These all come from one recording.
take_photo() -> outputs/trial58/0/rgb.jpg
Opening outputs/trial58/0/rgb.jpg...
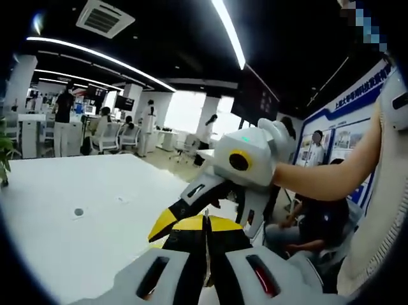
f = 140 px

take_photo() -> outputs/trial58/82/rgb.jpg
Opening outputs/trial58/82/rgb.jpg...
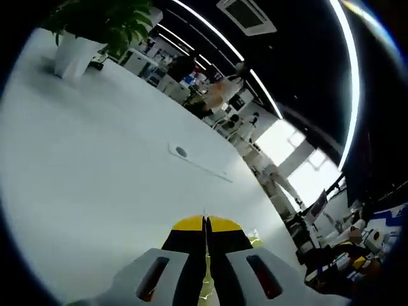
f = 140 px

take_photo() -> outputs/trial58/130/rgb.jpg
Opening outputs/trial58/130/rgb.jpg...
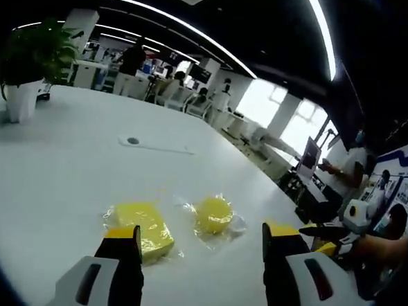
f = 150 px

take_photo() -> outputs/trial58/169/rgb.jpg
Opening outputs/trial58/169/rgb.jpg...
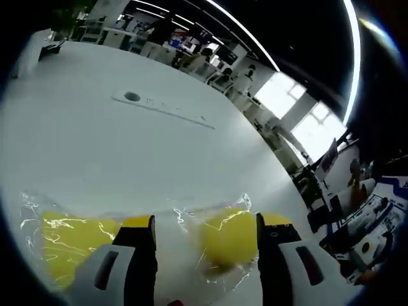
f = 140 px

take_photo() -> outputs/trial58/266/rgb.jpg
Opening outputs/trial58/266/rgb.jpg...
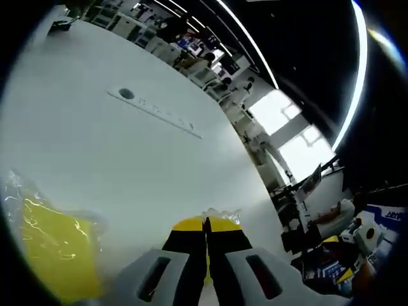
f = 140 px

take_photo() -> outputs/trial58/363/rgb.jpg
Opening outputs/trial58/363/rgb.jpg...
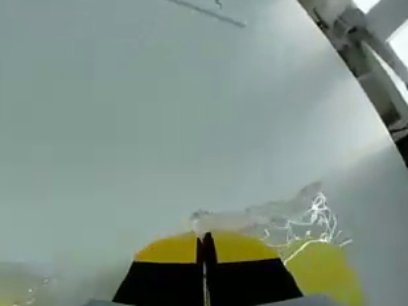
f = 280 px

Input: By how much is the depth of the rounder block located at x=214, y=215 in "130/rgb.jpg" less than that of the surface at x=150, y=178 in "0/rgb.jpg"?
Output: 0.51 m
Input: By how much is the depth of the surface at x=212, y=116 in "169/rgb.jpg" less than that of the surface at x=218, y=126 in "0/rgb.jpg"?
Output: 4.60 m
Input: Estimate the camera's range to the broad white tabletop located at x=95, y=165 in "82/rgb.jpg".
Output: 0.16 m
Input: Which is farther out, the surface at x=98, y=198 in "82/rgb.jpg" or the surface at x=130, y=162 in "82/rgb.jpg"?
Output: the surface at x=130, y=162 in "82/rgb.jpg"
